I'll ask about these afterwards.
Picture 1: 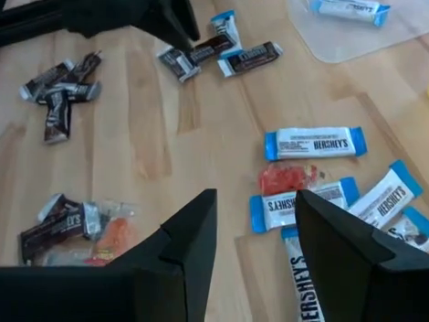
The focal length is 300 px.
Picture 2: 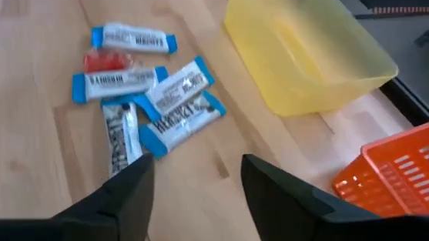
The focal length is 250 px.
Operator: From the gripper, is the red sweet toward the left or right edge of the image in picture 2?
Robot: left
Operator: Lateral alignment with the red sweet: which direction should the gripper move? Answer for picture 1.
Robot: right
